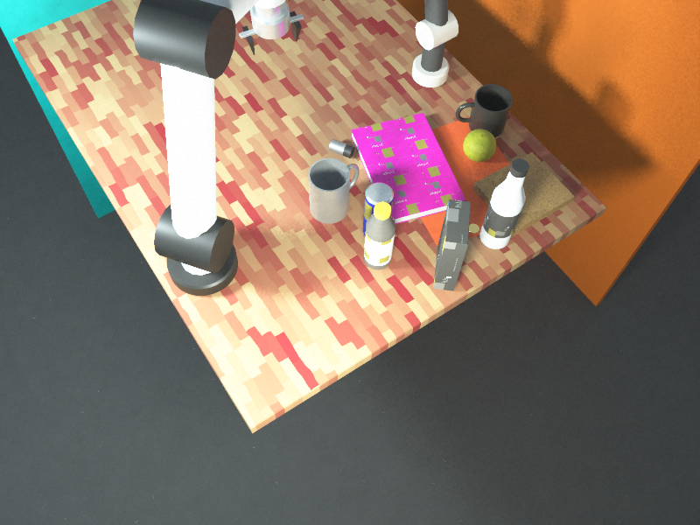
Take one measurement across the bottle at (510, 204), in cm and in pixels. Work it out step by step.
Real span ≈ 5.7 cm
Opposite edges: (492, 197), (521, 209)
Apparent span = √((521 − 492)² + (209 − 197)²) = 31 px
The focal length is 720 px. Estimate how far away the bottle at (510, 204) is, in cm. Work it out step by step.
Depth = focal length × real span / apparent span = 720 × 5.7 / 31 = 132.4 cm
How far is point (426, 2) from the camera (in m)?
1.49
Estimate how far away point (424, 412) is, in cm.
203.9
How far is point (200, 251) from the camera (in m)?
1.26
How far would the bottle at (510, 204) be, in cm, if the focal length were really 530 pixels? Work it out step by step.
Depth = focal length × real span / apparent span = 530 × 5.7 / 31 = 97.5 cm
